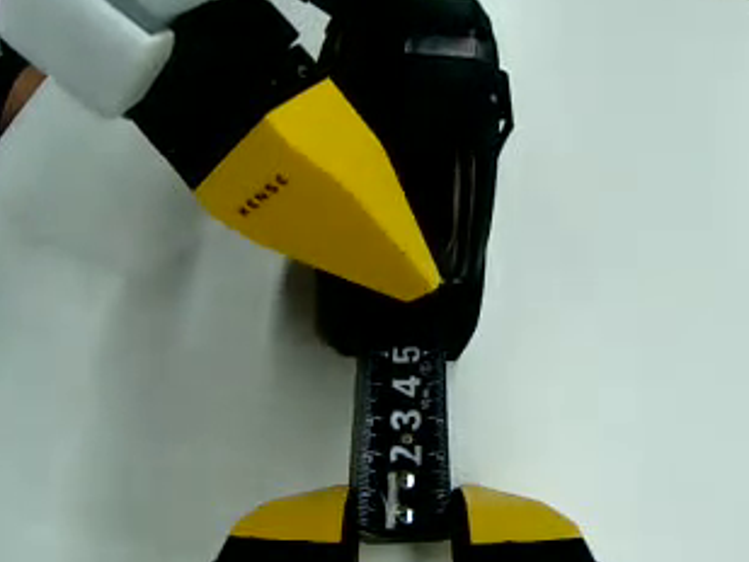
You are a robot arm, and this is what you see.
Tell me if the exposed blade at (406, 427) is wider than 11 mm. yes
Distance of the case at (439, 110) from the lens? The depth is 109 mm.
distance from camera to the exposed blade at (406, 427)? That's 121 mm.
